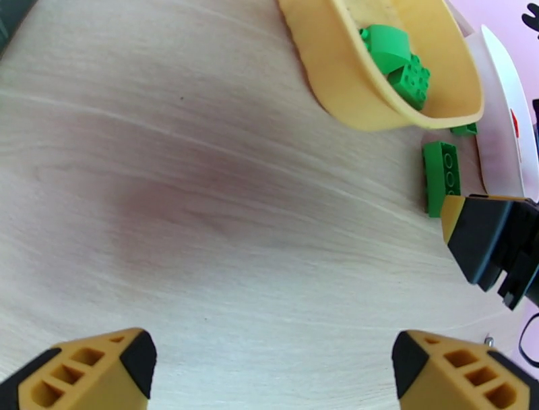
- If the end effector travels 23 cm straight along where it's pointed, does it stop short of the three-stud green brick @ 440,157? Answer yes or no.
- no
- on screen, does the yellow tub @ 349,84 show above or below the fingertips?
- above
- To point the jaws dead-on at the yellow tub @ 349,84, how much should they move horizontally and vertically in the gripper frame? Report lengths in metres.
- 0.039 m right and 0.081 m up
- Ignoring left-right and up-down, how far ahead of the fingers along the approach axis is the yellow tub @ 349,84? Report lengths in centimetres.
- 9.3 cm
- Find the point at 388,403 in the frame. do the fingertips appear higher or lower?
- higher
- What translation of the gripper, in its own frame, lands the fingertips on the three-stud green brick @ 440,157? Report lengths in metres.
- 0.138 m right, 0.032 m up and 0.139 m forward
